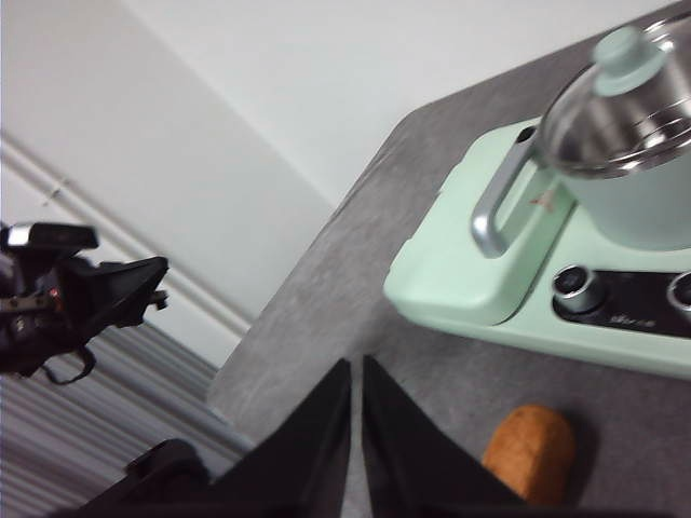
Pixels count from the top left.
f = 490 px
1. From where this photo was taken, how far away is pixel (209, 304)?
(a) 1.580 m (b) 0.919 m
a
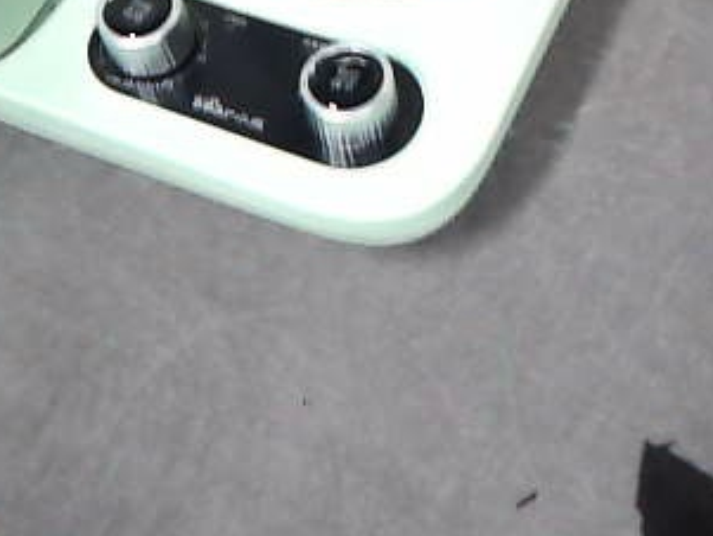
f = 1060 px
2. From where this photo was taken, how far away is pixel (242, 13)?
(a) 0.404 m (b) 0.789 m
a
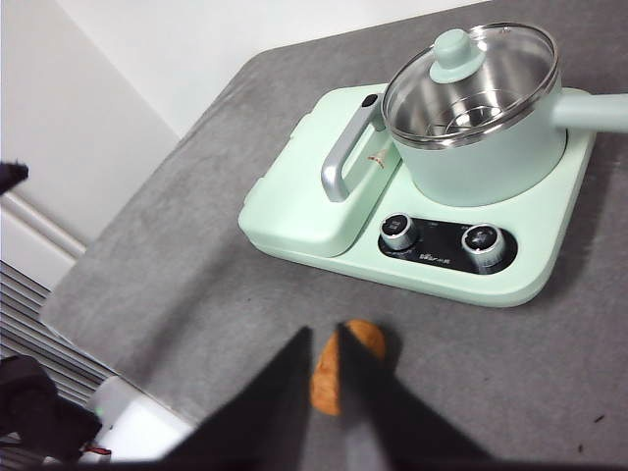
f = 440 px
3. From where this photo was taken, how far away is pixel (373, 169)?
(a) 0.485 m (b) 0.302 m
a
